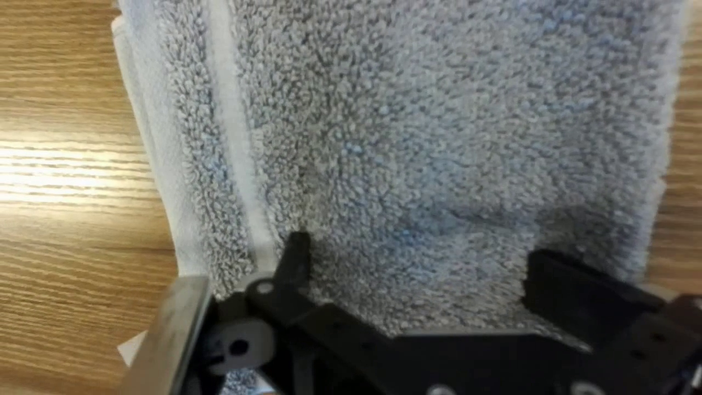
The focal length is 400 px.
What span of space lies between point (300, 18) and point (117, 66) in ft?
0.25

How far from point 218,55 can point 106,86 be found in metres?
0.05

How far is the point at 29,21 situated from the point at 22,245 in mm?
97

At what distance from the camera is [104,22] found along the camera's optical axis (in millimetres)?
150

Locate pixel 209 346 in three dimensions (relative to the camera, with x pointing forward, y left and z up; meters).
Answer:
(0.103, 0.036, -0.038)

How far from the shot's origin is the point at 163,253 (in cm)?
16.8

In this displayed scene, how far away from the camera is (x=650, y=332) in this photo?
0.288ft

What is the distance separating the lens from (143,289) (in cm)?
17.5

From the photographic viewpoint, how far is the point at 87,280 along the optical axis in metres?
0.18

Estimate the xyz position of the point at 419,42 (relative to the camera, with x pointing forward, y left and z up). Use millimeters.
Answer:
(127, -21, 50)

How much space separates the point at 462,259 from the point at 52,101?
172mm

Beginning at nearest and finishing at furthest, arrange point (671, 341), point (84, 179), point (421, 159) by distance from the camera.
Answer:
1. point (671, 341)
2. point (421, 159)
3. point (84, 179)

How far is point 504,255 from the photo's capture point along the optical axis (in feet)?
0.47

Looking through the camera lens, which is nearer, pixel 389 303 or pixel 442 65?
pixel 442 65

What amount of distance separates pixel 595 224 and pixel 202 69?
14.2 centimetres

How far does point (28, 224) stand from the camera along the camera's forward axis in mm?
180

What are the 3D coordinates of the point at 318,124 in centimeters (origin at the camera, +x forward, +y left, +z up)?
(13.9, 1.1, 2.6)

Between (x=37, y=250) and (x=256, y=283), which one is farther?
(x=37, y=250)

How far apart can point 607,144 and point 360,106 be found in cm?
7.8

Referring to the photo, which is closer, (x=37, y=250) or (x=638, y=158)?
(x=638, y=158)

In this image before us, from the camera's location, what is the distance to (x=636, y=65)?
119 mm

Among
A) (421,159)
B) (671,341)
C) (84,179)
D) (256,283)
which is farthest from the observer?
(84,179)

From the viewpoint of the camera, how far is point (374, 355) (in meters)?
0.08
